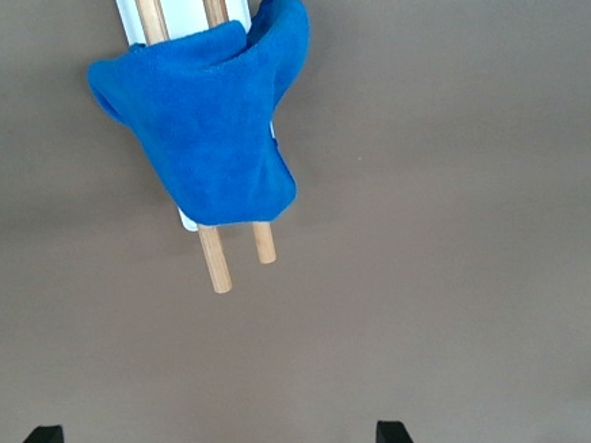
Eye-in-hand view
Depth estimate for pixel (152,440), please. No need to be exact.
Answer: 0.63 m
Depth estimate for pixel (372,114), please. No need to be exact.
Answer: 0.51 m
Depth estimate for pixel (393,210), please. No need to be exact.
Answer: 0.56 m
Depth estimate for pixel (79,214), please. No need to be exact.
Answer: 0.50 m
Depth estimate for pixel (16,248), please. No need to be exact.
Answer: 0.50 m
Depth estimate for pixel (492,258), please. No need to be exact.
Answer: 0.60 m
